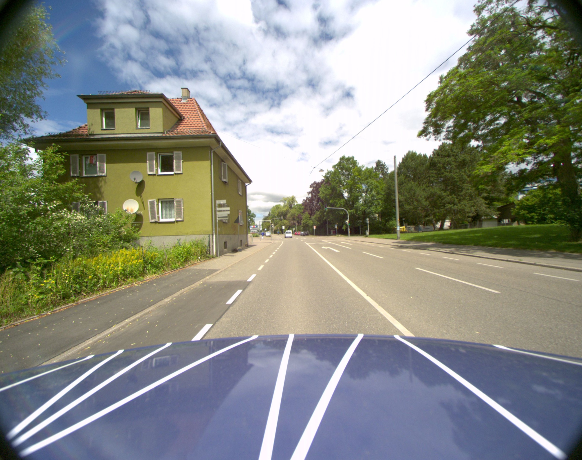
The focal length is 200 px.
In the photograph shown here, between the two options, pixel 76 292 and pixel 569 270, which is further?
pixel 569 270

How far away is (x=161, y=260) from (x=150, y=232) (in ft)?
16.4

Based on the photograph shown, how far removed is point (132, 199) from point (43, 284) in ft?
28.5

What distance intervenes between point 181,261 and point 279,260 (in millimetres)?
4881

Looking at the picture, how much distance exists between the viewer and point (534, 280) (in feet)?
20.4

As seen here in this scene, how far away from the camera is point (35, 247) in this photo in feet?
16.2

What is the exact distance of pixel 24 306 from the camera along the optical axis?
12.5 ft

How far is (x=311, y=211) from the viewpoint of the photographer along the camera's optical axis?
72075 mm

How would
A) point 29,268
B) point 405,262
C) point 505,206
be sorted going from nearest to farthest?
point 29,268
point 405,262
point 505,206

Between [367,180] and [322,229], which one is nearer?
[367,180]

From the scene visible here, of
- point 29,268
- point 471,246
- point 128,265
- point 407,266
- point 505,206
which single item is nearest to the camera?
point 29,268

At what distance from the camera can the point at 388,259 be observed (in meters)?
10.9

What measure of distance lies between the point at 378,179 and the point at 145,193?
2134 inches

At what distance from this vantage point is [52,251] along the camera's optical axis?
195 inches

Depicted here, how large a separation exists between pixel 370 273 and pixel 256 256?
27.3 ft

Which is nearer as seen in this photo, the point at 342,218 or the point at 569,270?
the point at 569,270

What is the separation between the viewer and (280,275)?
7.72 m

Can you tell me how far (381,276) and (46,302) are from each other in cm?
866

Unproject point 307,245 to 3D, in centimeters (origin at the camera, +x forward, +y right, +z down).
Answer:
(2185, 167, 141)

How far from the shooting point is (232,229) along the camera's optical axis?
15.7 m

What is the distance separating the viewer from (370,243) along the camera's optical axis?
909 inches

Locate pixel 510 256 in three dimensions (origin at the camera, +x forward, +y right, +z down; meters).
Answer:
(10.07, 10.78, 1.19)

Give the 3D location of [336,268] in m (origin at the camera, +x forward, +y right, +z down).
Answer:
(8.67, 1.87, 1.52)
